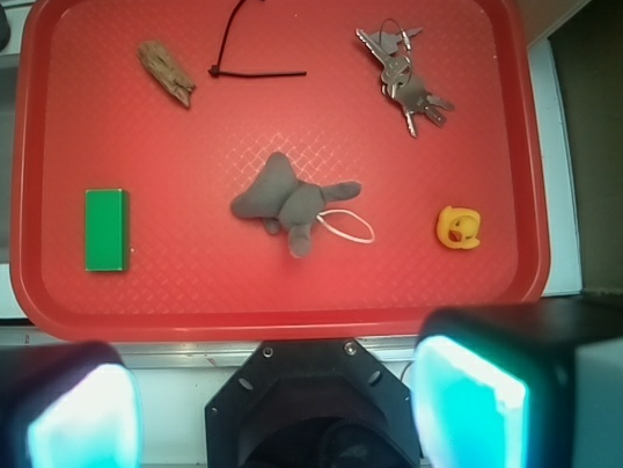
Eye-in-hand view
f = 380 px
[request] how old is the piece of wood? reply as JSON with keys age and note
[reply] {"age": null, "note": "can't tell the age from a photo"}
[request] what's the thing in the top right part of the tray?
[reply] It's a bunch of metal keys on a ring.
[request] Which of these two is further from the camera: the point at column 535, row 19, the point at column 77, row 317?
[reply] point at column 535, row 19
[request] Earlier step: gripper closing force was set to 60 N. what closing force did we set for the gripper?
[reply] 60 N
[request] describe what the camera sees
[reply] A red tray seen from above holds a gray plush toy, a bunch of keys, a green block, a small yellow rubber duck, a piece of wood and a black cable tie, with dark gripper parts along the bottom edge.
